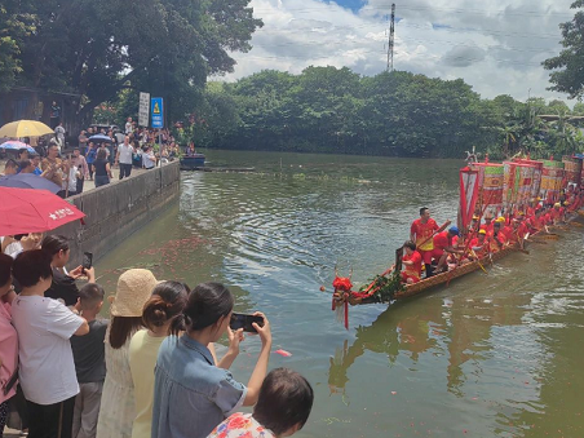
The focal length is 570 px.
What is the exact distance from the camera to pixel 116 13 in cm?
3077

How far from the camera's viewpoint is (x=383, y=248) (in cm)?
1668

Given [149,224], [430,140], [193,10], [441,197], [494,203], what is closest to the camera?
[494,203]

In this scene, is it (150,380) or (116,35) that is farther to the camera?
(116,35)

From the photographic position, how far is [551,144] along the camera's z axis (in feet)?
183

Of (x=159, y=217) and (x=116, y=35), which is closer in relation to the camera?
(x=159, y=217)

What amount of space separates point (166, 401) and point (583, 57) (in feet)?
89.9

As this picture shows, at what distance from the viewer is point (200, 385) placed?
2.73m

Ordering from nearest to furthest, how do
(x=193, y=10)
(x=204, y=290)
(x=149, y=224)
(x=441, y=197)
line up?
(x=204, y=290)
(x=149, y=224)
(x=441, y=197)
(x=193, y=10)

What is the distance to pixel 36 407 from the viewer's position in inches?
157

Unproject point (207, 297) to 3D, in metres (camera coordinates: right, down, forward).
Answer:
(-0.41, 0.38, 2.79)

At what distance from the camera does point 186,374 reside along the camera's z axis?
2758mm

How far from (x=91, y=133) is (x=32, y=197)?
2515cm

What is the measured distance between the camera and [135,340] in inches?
130

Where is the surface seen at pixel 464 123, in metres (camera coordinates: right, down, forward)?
(18.64, -10.33, 60.90)

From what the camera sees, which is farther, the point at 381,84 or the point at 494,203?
the point at 381,84

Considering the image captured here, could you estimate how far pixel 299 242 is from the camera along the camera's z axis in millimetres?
17164

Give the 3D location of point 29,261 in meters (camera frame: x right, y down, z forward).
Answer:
(-1.73, 0.28, 3.84)

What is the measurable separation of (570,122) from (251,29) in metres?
41.6

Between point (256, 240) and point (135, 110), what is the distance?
35.3m

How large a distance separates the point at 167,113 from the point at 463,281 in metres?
31.3

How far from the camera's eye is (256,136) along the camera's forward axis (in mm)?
65815

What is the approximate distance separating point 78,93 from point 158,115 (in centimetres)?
1719
